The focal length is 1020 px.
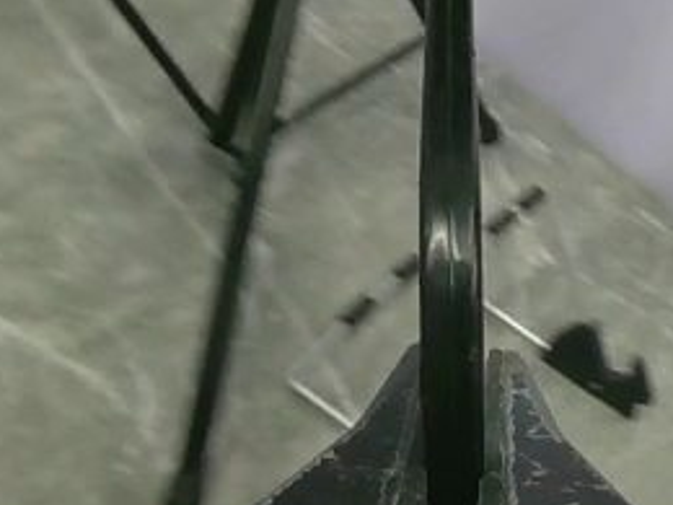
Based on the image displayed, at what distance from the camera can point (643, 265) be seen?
747 millimetres

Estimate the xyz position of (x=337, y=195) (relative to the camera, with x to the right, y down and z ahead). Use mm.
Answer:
(3, -37, 676)

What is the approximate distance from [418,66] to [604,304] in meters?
0.27

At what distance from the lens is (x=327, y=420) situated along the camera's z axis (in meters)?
0.54

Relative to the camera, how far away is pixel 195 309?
56.0 cm

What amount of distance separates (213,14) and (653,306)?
0.39 metres

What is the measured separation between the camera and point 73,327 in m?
0.52

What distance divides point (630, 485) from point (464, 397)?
517 millimetres

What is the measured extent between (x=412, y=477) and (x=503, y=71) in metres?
0.83

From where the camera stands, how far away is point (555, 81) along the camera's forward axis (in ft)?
2.94

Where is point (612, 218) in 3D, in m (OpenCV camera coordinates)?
(0.218, -0.027, 0.781)

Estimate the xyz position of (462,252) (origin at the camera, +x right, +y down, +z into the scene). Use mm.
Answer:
(12, 0, 98)

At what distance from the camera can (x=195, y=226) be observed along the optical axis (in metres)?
0.60

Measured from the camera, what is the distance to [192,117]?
67.9cm

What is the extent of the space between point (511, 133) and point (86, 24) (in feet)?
1.08

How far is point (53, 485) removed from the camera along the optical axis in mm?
459

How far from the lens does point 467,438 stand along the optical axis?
10.1cm
